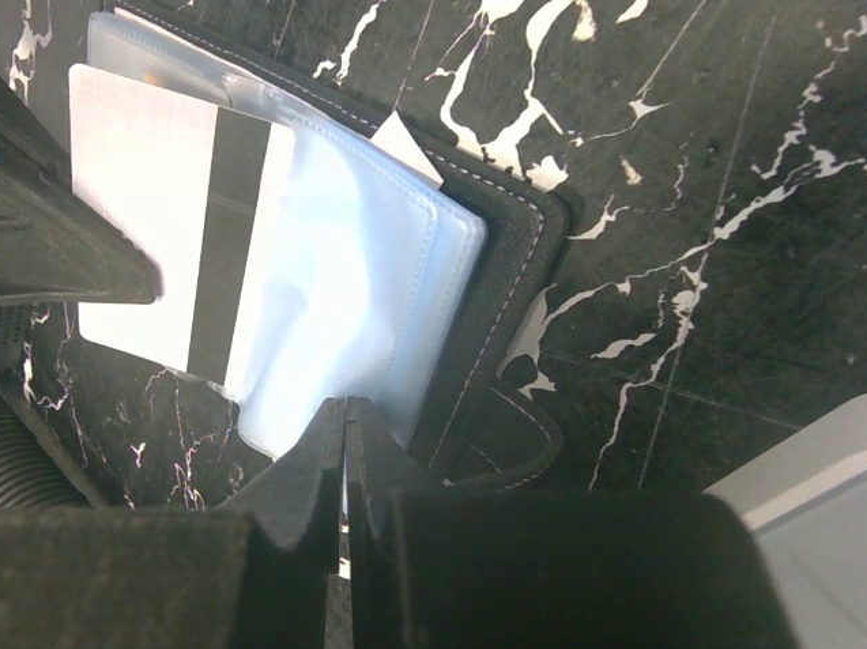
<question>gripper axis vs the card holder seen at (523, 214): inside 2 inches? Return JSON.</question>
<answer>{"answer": false}</answer>
